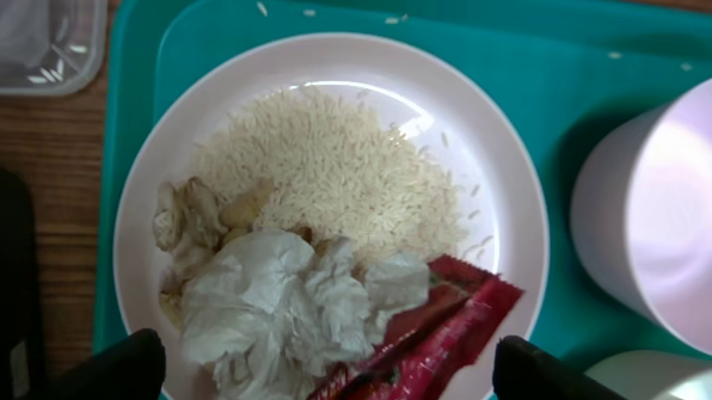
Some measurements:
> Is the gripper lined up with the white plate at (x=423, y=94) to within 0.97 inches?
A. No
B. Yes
A
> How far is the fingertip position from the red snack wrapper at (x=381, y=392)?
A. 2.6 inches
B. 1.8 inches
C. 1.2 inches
A
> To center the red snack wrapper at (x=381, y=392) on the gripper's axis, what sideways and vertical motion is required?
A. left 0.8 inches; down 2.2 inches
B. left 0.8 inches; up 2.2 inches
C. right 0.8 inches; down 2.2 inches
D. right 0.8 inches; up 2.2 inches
C
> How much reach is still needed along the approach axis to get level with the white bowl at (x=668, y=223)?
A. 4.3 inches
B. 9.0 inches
A
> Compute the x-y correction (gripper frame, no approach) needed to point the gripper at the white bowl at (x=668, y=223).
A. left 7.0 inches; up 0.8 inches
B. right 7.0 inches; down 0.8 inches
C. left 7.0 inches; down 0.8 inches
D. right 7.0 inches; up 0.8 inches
B
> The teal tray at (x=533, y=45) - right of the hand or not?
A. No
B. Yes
B
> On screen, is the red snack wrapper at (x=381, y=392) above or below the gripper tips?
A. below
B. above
A
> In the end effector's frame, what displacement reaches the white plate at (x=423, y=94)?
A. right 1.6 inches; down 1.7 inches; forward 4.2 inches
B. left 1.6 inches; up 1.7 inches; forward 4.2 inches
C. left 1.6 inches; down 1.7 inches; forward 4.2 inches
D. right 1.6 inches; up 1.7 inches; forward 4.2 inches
D
